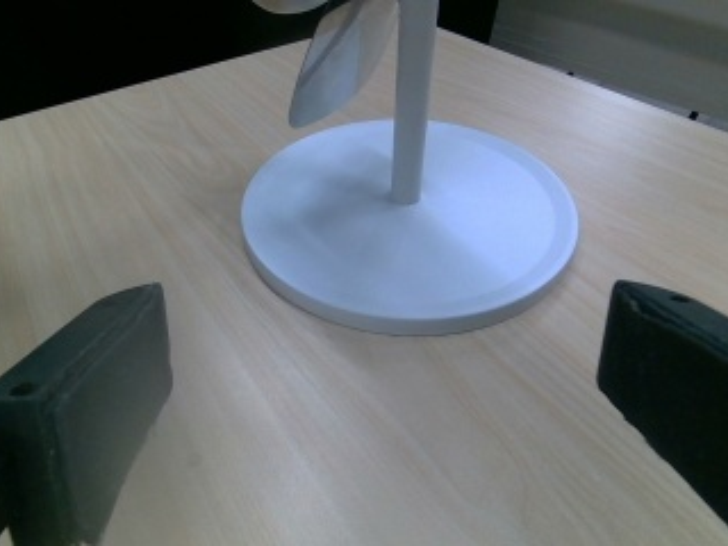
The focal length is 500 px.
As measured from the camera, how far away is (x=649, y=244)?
0.30 meters

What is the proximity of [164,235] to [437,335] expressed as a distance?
0.18 meters

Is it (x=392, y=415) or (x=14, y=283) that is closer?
(x=392, y=415)

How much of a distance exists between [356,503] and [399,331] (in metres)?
0.09

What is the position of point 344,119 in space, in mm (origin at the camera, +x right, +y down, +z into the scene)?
(-17, -133, 427)

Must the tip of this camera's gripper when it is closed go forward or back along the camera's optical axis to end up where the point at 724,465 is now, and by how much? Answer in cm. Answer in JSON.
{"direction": "back", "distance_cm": 4.2}

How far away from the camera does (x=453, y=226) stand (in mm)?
296

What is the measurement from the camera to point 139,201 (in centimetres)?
33.9

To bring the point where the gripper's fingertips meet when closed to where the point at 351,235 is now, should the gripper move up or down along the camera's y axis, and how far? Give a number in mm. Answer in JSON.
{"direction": "up", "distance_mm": 29}

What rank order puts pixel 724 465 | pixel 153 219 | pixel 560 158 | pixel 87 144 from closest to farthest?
pixel 724 465
pixel 153 219
pixel 560 158
pixel 87 144

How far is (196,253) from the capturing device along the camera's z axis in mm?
297

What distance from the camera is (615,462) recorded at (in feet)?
0.66

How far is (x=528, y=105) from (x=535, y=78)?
0.202 ft

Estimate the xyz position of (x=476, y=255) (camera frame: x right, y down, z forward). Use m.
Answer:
(0.062, -0.010, 0.277)

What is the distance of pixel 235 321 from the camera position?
10.11 inches

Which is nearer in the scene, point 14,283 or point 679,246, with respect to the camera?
point 14,283

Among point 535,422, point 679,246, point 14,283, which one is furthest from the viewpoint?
point 679,246

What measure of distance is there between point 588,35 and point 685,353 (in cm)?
159.6

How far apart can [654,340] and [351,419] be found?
0.15 metres

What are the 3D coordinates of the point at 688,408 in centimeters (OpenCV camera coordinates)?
(4.8, 2.0, 7.6)

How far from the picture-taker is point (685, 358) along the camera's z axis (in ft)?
0.25

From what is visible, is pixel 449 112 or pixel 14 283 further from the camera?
pixel 449 112

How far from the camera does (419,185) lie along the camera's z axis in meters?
0.31

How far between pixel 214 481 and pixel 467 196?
219mm

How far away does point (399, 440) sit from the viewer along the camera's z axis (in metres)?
0.21

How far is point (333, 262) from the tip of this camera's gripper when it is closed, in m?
0.16

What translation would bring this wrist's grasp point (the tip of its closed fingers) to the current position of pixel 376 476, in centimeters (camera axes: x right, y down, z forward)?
(0.1, 7.5, 8.4)
